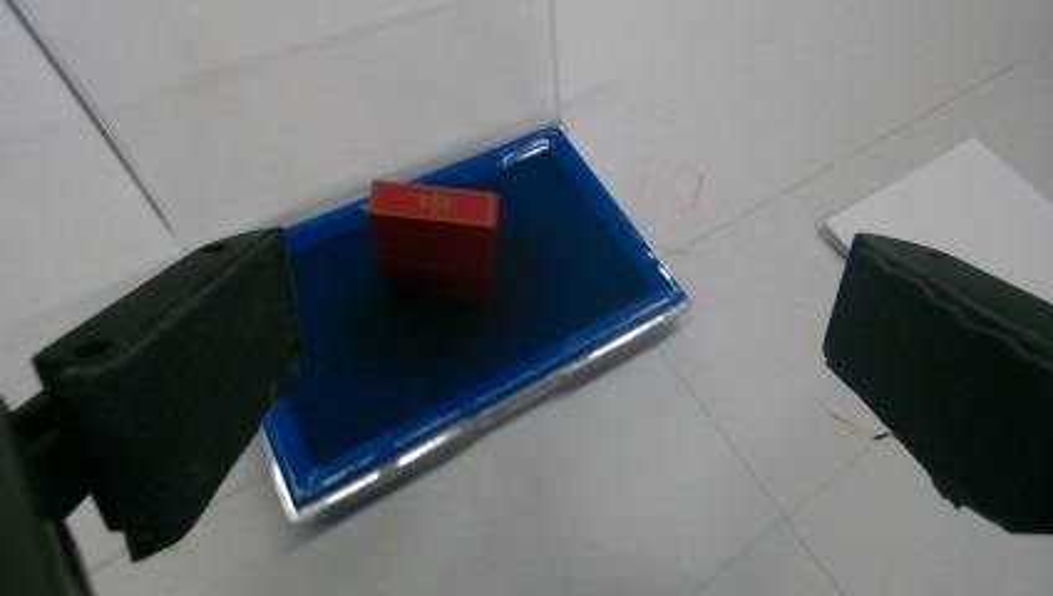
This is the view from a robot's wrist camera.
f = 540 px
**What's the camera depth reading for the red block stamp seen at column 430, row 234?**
14.0 centimetres

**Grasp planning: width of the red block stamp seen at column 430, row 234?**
3.2 centimetres

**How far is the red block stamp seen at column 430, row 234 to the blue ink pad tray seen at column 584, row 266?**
6.0 centimetres

